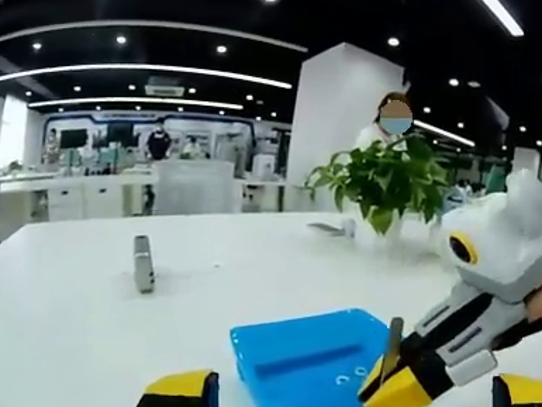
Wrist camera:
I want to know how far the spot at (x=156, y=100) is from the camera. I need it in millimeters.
5080 mm

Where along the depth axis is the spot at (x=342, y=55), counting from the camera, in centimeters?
284.4 cm

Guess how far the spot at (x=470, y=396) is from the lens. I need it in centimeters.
21.6 cm

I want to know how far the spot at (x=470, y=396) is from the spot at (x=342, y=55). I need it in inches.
127.0 in

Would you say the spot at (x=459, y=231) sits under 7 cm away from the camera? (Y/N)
N

